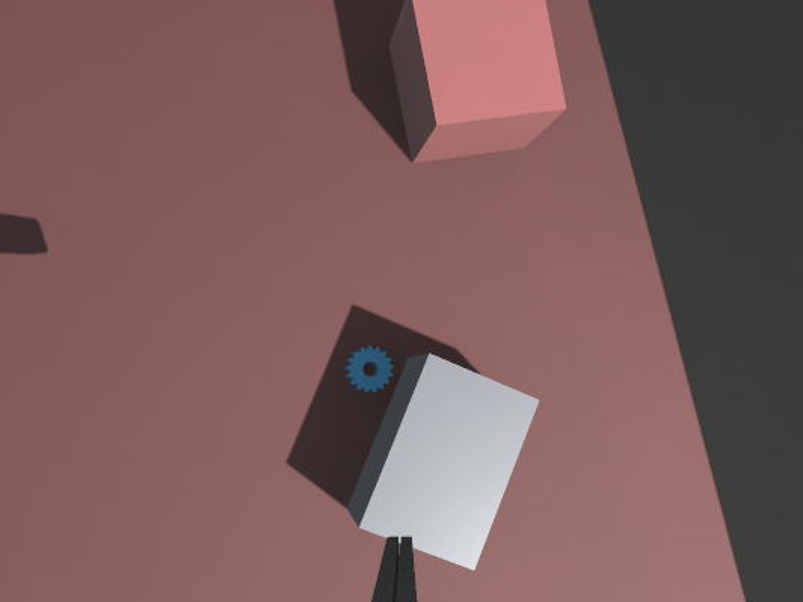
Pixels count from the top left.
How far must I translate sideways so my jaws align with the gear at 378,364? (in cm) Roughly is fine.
2 centimetres left

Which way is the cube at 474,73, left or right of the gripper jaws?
right

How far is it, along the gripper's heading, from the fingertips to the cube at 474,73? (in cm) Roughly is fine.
approx. 21 centimetres

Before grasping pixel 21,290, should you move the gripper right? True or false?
false

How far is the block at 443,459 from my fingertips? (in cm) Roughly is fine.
approx. 16 centimetres

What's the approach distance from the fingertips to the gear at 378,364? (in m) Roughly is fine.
approx. 0.19 metres

